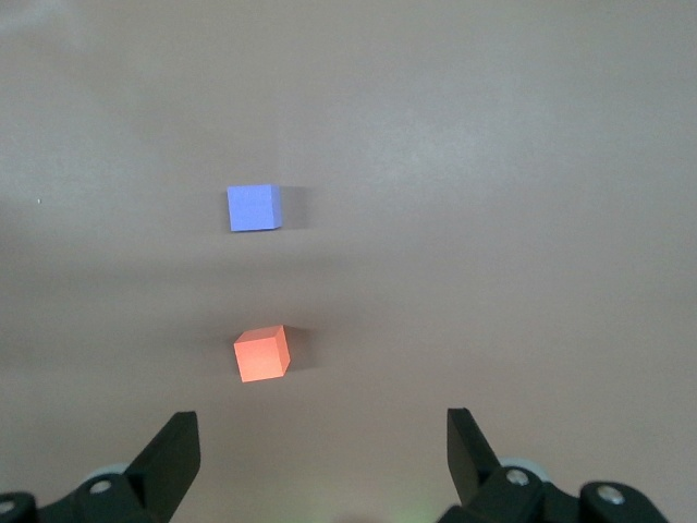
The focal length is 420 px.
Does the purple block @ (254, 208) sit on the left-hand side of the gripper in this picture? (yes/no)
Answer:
Yes.
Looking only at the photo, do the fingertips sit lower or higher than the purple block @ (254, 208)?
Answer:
The fingertips are lower in the photo.
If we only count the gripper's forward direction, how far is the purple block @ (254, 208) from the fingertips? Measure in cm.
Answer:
Looks like 42.1 centimetres.
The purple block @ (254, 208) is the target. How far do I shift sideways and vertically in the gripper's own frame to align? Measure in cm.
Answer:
You'd move 11.6 centimetres to the left and 8.6 centimetres up.
